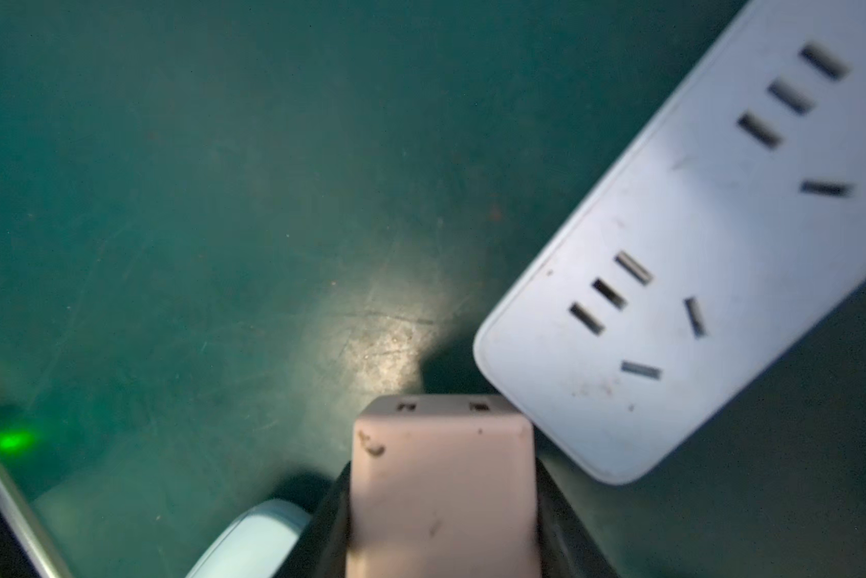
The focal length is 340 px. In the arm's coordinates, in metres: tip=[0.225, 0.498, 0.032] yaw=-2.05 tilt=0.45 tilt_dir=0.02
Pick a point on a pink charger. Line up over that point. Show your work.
Pink charger: pixel (442, 528)
Spot straight below the gripper: (438, 489)
Error right in the image ≈ 0.005 m
Error up in the image ≈ 0.007 m (measured in the arm's xy plane; from this camera angle, the point appears below the landing spot)
Image right, in the arm's axes = (cos(yaw), sin(yaw)) = (cos(-2.05), sin(-2.05)) = (-0.461, -0.887)
Image up, in the arm's axes = (-sin(yaw), cos(yaw)) = (0.887, -0.461)
Move = error right × image right + error up × image up = 0.005 × (-0.461, -0.887) + 0.007 × (0.887, -0.461) = (0.004, -0.008) m
New position = tip + move = (0.225, 0.498) + (0.004, -0.008) = (0.229, 0.490) m
Distance to move = √(0.004² + (-0.008)²) = 0.009 m
Lined up already (within 0.02 m)? 0.009 < 0.02, so yes
